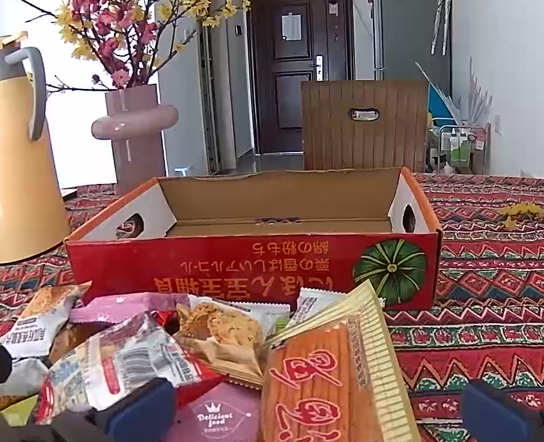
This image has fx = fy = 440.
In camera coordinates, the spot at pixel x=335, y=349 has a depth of 9 inches.
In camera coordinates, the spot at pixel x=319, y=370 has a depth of 8 inches.
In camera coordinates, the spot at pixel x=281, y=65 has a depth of 189 inches.
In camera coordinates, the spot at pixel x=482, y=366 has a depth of 10 inches.
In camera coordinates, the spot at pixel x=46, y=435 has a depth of 3 inches.
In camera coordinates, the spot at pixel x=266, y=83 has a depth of 192 inches.
